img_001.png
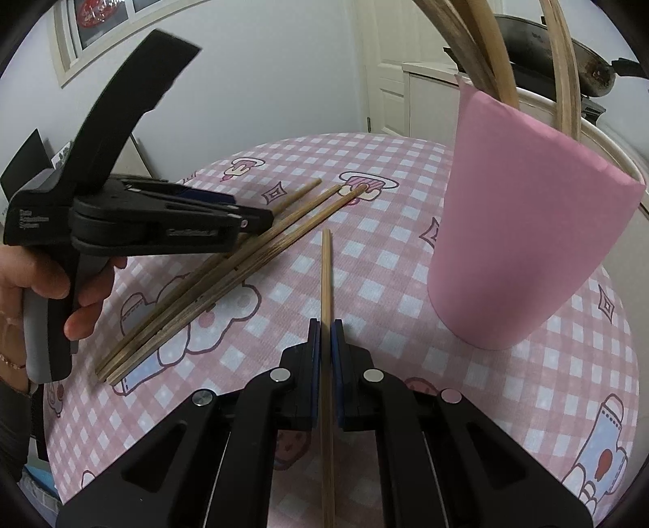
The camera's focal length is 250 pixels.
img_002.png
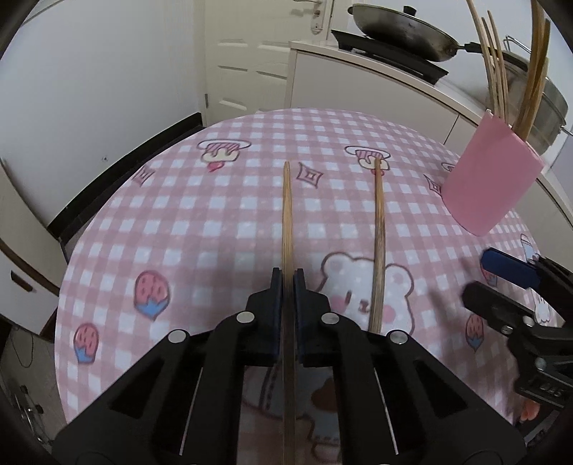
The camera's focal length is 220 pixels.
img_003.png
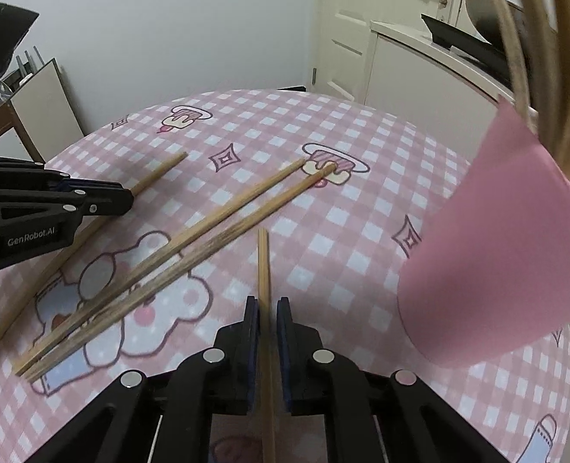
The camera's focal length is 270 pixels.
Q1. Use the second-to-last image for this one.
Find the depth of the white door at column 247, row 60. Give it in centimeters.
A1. 96.3 centimetres.

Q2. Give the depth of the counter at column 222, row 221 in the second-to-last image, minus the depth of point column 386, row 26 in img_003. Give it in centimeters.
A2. -18.8 centimetres.

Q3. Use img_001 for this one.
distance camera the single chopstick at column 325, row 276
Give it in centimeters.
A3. 14.7 centimetres.

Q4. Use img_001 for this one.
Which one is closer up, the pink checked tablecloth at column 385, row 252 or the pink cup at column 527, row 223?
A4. The pink cup.

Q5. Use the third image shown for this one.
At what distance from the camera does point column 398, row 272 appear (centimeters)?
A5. 14.1 centimetres.

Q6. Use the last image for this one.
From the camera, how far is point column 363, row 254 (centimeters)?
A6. 14.7 centimetres.

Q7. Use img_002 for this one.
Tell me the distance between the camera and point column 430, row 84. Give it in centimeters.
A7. 32.7 centimetres.

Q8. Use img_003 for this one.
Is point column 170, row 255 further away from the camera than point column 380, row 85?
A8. No.

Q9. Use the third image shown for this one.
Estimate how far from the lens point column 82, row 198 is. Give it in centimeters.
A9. 10.9 centimetres.

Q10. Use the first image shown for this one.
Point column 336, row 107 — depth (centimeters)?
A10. 135.4 centimetres.

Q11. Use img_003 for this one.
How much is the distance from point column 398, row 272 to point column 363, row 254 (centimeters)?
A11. 2.3 centimetres.

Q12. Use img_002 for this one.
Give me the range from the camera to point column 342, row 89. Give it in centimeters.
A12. 41.1 centimetres.

